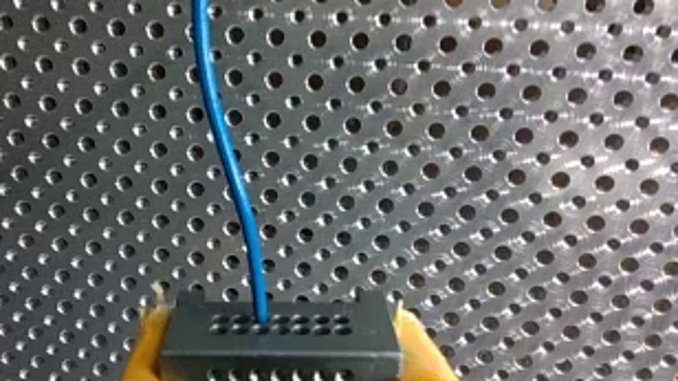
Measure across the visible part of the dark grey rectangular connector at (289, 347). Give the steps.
Actual size ≈ 4.1 cm
Edges: (163, 347), (399, 347)
Apparent size = 399 - 163 = 236 px
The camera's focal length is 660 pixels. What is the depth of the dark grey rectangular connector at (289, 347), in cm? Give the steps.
Distance from the camera = focal length · actual size / apparent size = 660 · 4.1 / 236 = 11.5 cm
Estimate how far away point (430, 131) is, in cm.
32.4
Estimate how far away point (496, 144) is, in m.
0.317
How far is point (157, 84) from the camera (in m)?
0.336
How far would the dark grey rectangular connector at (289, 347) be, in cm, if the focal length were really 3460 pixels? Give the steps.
Distance from the camera = focal length · actual size / apparent size = 3460 · 4.1 / 236 = 60.1 cm
